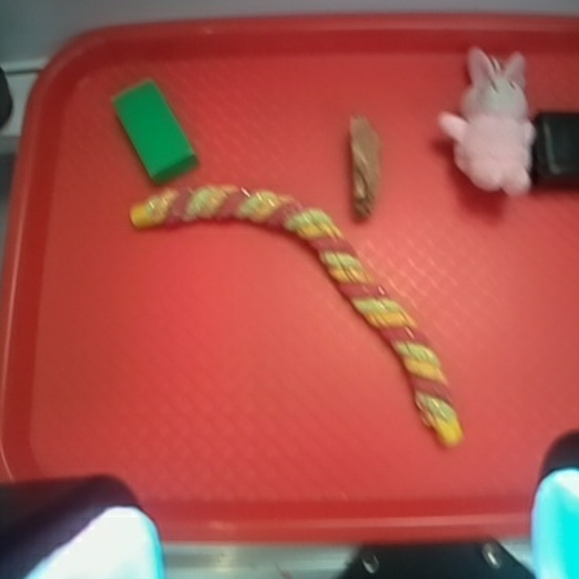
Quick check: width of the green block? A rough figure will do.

~28 mm

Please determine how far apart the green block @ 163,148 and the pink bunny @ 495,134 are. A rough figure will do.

~186 mm

